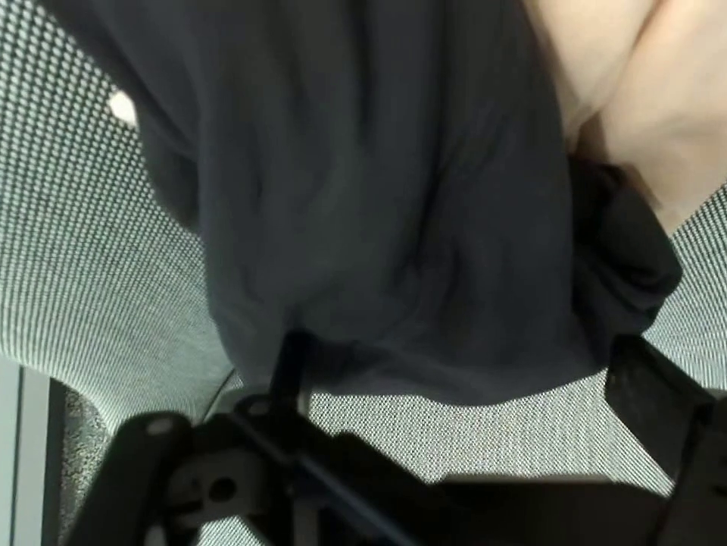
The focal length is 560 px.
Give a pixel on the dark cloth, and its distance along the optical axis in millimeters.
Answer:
(362,189), 108 millimeters

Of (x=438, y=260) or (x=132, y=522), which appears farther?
(x=438, y=260)

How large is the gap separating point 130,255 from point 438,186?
12.7 centimetres

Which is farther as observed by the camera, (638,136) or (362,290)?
(638,136)

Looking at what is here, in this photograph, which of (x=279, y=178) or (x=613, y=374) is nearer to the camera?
(x=279, y=178)

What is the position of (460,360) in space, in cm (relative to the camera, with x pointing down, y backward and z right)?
(2.1, -13.6, 2.4)

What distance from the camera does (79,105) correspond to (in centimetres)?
13.7

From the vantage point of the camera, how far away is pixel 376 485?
85 mm

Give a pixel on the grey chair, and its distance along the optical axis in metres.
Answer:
(60, 250), 0.179 metres

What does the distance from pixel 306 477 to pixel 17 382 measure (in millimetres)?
956

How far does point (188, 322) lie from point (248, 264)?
0.156 metres

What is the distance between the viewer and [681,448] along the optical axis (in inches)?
5.03

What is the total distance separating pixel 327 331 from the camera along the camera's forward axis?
13.3 centimetres

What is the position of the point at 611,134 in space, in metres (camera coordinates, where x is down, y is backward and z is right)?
(-0.036, -0.145, 0.064)

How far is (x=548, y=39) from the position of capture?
0.113 meters

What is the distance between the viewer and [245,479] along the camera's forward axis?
113 millimetres

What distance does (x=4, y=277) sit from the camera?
0.592ft

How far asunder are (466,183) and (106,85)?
9.1 centimetres

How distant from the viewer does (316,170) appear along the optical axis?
10.8cm
